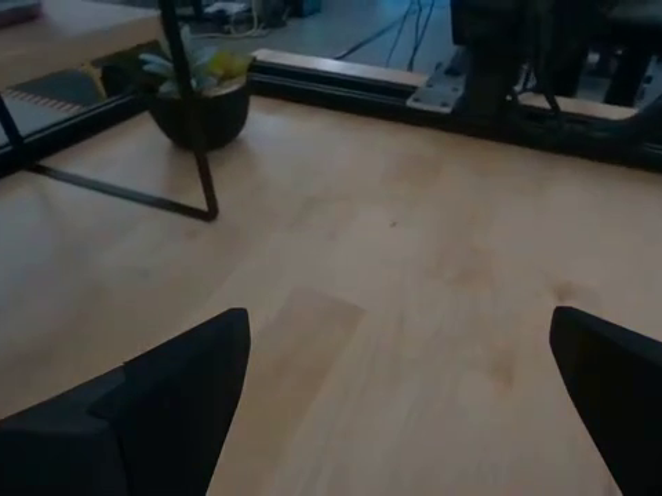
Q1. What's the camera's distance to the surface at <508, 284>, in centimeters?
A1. Roughly 29.4 centimeters.

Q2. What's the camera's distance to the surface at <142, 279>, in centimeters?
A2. Roughly 30.5 centimeters.

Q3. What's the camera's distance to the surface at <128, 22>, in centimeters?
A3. Roughly 24.7 centimeters.

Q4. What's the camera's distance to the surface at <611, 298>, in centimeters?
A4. Roughly 28.2 centimeters.

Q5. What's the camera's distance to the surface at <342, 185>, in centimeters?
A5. Roughly 39.9 centimeters.

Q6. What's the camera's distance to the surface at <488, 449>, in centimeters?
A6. Roughly 20.5 centimeters.

